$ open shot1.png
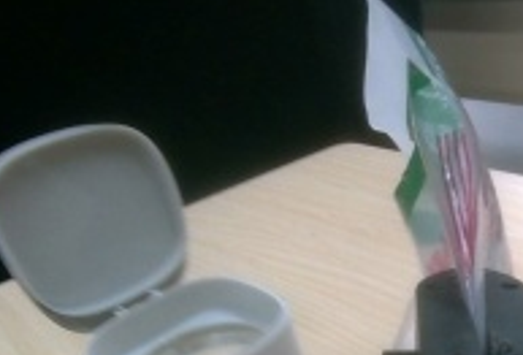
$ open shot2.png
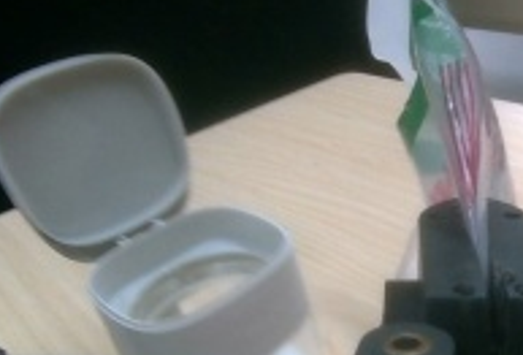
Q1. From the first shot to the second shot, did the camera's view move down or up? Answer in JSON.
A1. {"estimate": "down"}

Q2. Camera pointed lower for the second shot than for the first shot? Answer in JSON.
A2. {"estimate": "yes"}

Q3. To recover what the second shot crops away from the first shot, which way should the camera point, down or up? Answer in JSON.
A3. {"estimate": "up"}

